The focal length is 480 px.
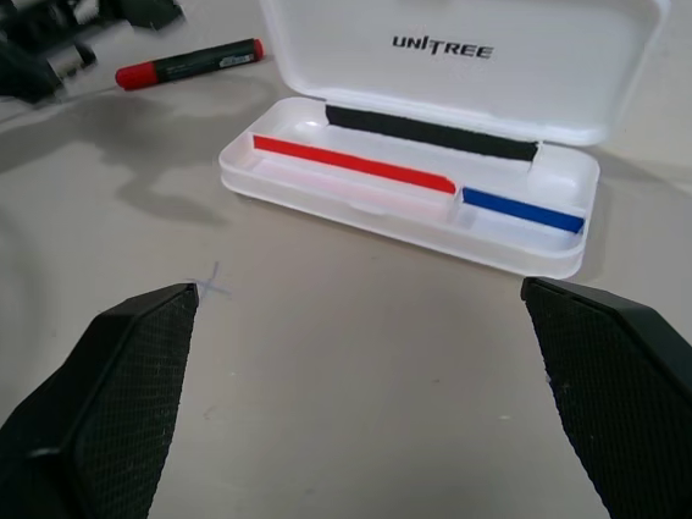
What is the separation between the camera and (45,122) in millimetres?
396

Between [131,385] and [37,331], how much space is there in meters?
0.223

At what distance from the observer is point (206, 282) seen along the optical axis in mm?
256

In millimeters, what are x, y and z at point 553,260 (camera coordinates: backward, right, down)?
(-240, 101, 1)

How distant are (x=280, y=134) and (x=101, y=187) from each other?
13.0 centimetres

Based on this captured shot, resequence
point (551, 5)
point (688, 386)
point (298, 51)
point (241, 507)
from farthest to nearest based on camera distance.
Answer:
point (298, 51) > point (551, 5) > point (241, 507) > point (688, 386)

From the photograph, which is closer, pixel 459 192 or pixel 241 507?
pixel 241 507

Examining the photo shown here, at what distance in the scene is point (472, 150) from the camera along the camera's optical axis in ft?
1.041

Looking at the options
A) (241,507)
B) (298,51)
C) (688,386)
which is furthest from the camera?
(298,51)

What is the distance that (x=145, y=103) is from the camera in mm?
409

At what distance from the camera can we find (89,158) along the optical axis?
0.353 meters

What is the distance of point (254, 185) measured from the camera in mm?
295

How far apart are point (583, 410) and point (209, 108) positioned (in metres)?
0.381

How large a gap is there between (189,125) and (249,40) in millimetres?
115

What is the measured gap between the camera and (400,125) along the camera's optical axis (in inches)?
12.80

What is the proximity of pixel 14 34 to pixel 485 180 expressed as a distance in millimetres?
285

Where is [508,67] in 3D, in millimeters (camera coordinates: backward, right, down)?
(-270, 90, -106)

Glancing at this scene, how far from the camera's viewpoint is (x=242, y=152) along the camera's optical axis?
1.051ft

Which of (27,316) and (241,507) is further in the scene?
(27,316)

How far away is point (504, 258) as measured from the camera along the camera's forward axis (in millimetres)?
250

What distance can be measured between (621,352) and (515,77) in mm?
239

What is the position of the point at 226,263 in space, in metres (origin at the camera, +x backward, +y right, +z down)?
(-0.264, -0.066, 0.002)

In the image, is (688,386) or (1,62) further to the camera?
(1,62)
